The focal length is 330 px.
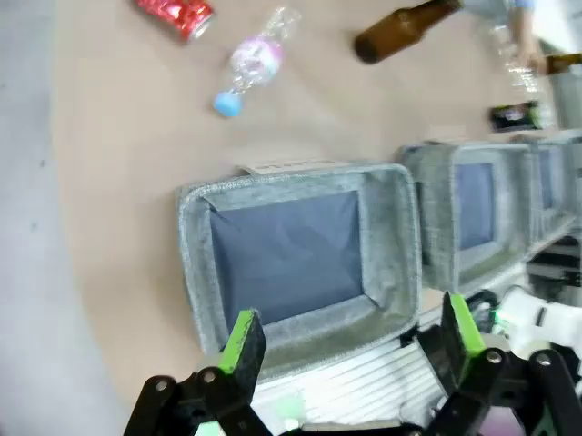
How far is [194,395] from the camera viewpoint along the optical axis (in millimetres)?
92

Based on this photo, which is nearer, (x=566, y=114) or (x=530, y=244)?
(x=530, y=244)

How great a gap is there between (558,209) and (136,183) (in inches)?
39.19

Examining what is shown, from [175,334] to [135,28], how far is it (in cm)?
39.0

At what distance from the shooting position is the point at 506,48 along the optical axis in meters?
0.626

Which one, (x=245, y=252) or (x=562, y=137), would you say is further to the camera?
(x=562, y=137)

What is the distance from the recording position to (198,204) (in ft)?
1.083

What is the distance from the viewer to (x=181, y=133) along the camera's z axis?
0.366 m

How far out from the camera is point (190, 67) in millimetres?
363

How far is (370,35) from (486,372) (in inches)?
18.10

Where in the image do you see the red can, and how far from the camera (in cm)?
(177, 14), 31.2 cm

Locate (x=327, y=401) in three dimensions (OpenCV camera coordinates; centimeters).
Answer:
(7.7, 38.1, 62.8)

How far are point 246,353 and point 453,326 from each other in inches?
3.19

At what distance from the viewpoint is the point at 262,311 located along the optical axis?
416mm

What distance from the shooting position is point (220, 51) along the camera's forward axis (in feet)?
1.231

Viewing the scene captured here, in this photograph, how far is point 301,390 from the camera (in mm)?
601

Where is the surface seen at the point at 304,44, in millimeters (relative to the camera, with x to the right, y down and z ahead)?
(18, -251, 419)

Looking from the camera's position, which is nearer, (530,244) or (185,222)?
(185,222)
